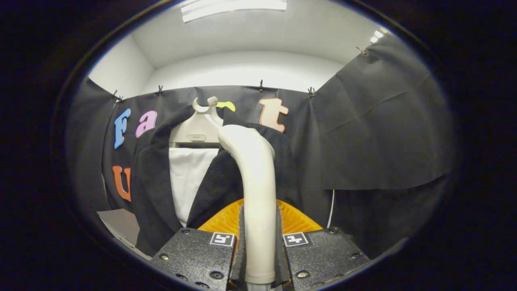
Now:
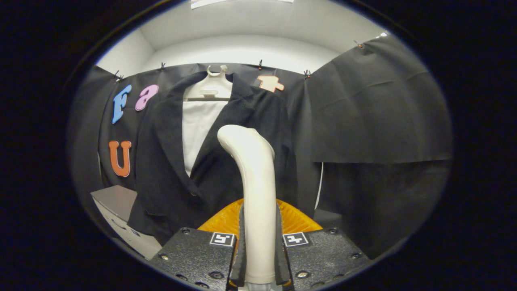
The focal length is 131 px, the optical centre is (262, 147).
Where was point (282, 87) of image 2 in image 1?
[286, 110]
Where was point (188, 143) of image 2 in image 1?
[179, 199]
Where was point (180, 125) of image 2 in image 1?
[168, 178]
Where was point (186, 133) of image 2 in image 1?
[176, 188]
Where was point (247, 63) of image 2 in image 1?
[247, 85]
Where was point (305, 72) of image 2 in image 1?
[309, 90]
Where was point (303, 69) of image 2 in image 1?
[307, 86]
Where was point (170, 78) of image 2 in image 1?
[168, 104]
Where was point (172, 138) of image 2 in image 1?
[161, 195]
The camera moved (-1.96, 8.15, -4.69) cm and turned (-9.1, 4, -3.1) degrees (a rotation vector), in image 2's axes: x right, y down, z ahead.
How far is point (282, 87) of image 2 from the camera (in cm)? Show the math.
Same point in image 1: (286, 110)
Lens distortion: too large to triangulate
Depth by eye ≈ 78.5 cm
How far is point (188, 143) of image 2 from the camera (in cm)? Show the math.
Same point in image 1: (179, 199)
Lens distortion: too large to triangulate
Depth by eye ≈ 23.9 cm
